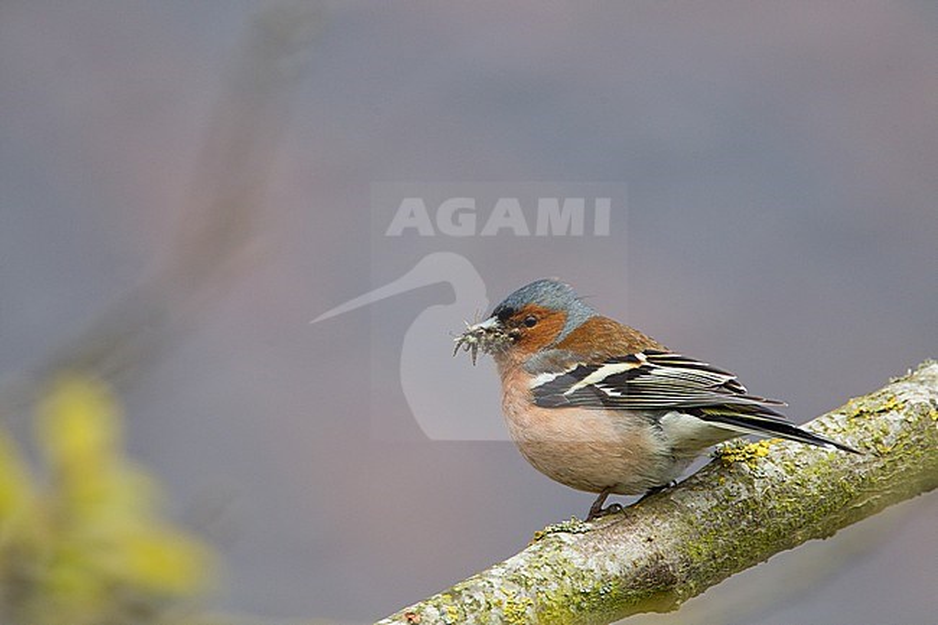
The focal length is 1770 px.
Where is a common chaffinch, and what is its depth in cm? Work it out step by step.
Pixel: (609, 396)
Edge pixels: (456, 338), (855, 451)
Apparent span = sqrt((855 - 456)**2 + (451 - 338)**2) = 415 px
Real span ~ 13.8 cm
Depth = focal length * real span / apparent span = 1770 * 13.8 / 415 = 58.9 cm
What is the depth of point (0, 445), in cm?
40.5
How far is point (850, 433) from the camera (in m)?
0.629
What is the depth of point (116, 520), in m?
0.415
